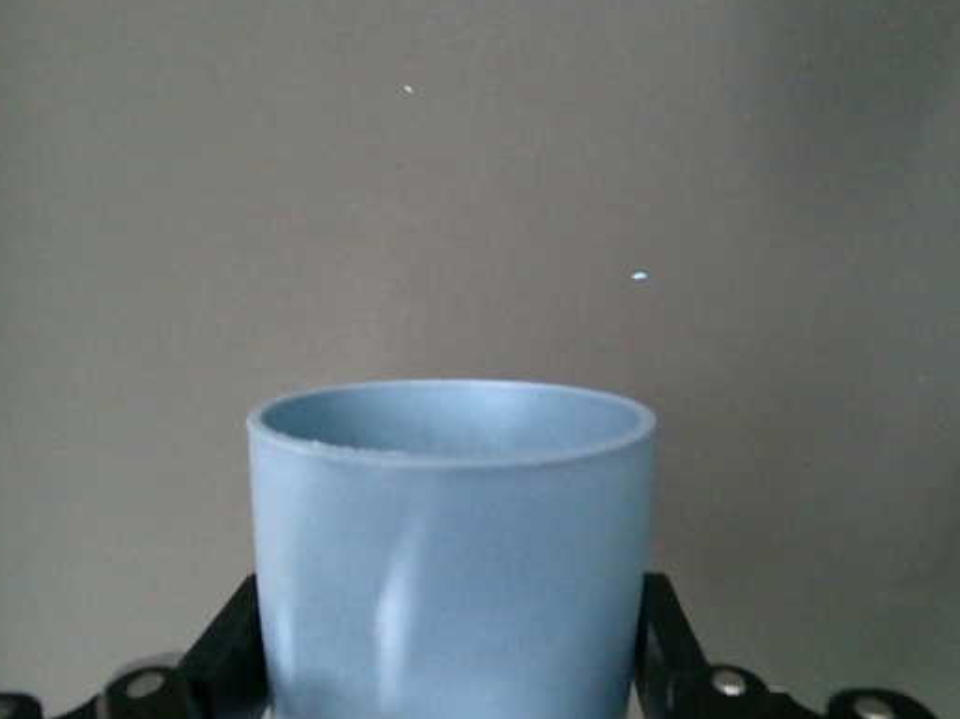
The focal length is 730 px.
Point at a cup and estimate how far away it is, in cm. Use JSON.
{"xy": [451, 529], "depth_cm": 11.0}
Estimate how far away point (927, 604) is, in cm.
45.4
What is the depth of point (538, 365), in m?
0.43
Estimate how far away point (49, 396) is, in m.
0.50
